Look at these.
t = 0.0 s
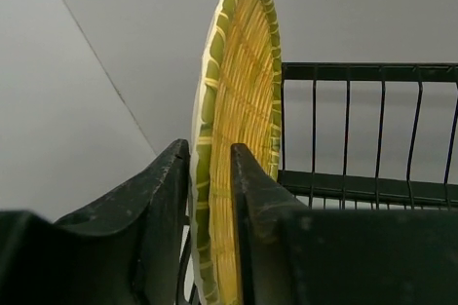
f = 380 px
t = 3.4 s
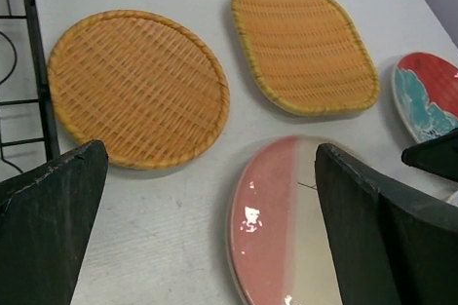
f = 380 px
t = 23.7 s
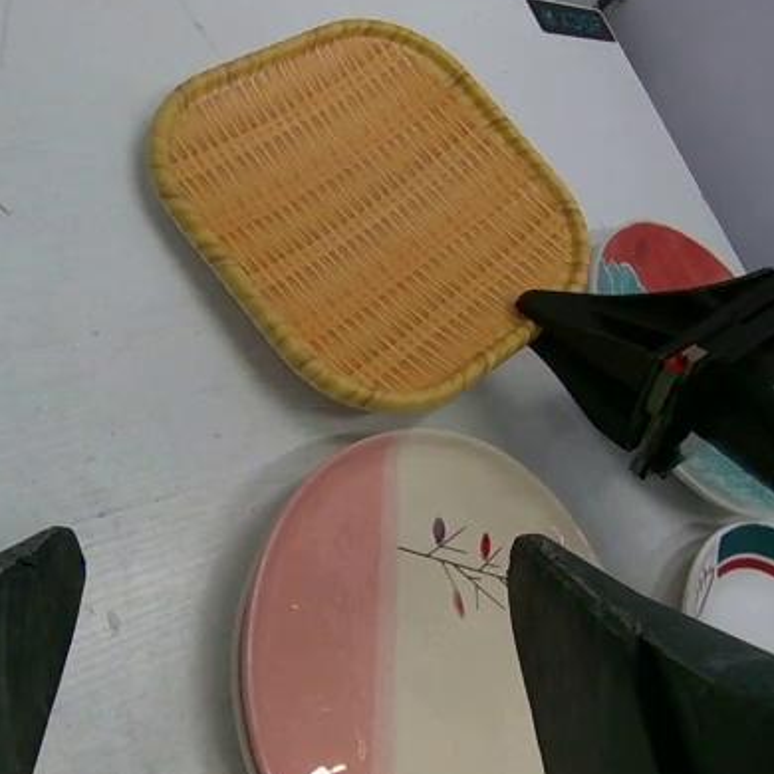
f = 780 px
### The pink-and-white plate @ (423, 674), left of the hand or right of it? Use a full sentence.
Measured against the claw, the pink-and-white plate @ (423, 674) lies right.

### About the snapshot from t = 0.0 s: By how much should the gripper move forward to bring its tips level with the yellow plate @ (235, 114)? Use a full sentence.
The forward offset of the yellow plate @ (235, 114) from the gripper's fingertips along the gripper's axis is 35 mm.

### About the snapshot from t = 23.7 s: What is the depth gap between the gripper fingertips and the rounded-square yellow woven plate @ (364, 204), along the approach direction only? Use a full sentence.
Only counting the approach direction, the rounded-square yellow woven plate @ (364, 204) is forward of the fingertip plane by 281 mm.

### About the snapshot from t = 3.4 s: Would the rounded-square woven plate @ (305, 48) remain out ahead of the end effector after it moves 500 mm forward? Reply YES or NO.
NO

